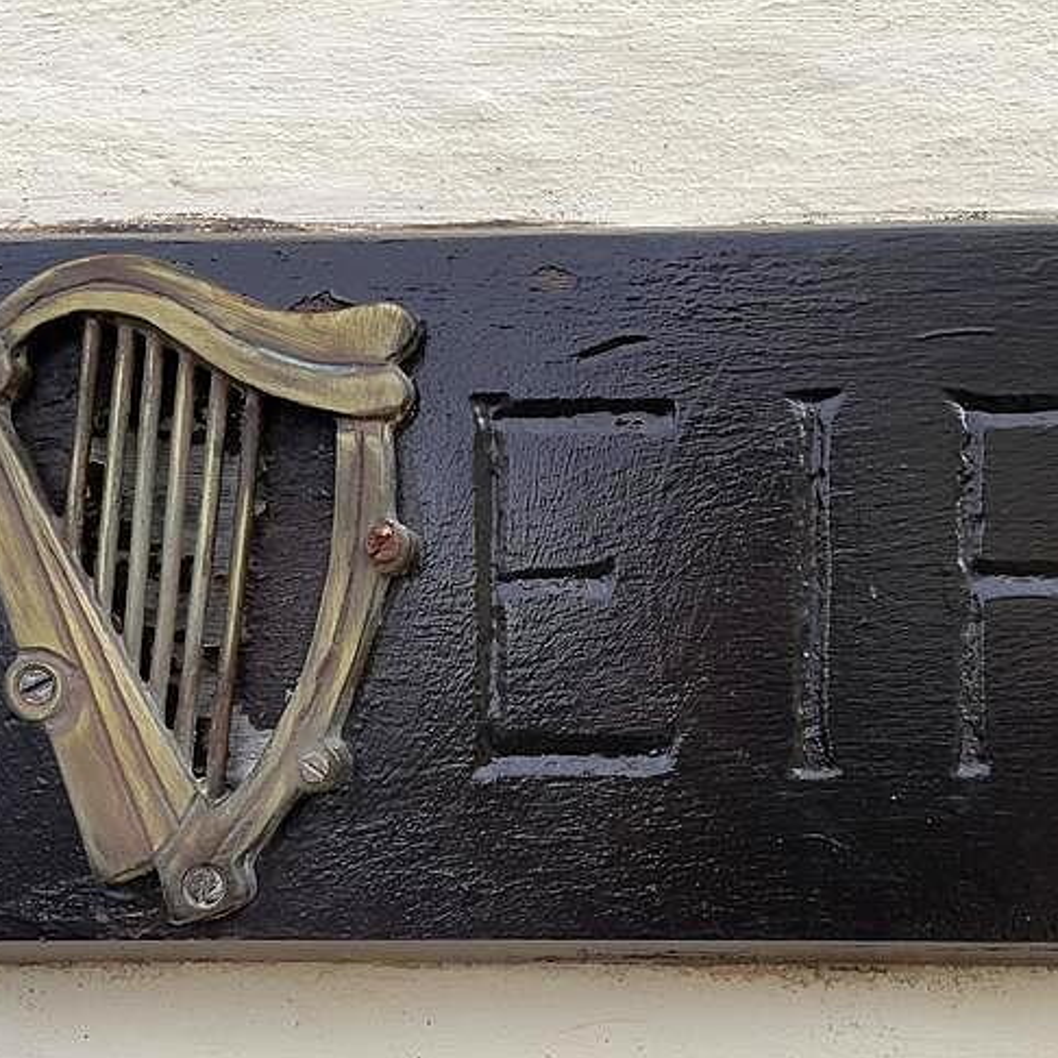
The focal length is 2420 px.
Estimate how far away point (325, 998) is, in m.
0.514
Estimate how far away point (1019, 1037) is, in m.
0.505
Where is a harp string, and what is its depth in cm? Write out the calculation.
Position in the image: (166, 525)
Edges: (136, 325), (214, 795)
Apparent span = √((214 − 136)² + (795 − 325)²) = 476 px
Physical span ≈ 9.9 cm
Depth = focal length × physical span ÷ apparent span = 2420 × 9.9 ÷ 476 = 50.3 cm
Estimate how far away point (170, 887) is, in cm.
49.4
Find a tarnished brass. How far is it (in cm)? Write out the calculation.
Position in the image: (183, 543)
Edges: (151, 262), (190, 921)
Apparent span = √((190 − 151)² + (921 − 262)²) = 660 px
Physical span ≈ 13.6 cm
Depth = focal length × physical span ÷ apparent span = 2420 × 13.6 ÷ 660 = 49.9 cm
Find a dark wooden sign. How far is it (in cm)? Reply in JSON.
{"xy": [719, 595], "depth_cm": 49.7}
